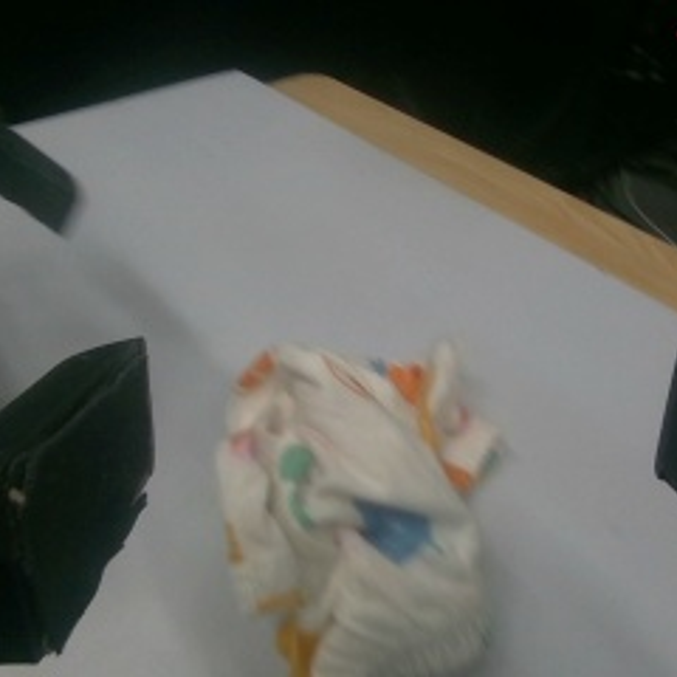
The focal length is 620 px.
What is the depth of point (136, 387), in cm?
8.6
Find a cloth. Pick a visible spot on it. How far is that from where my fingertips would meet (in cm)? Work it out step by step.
Where the fingertips would meet: at (391, 373), depth ≈ 11.2 cm
Cloth: at (354, 455), depth ≈ 19.6 cm
Ahead = object depth - fingertip depth = 19.6 - 11.2 = 8.4 cm
Right of the fingertips ≈ -0.5 cm
Down from the fingertips ≈ 3.1 cm
Straight-line distance = √(ahead² + right² + down²) = √(8.4² + (-0.5)² + 3.1²) = 9.0 cm
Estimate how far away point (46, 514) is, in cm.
6.5
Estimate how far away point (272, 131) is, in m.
0.49
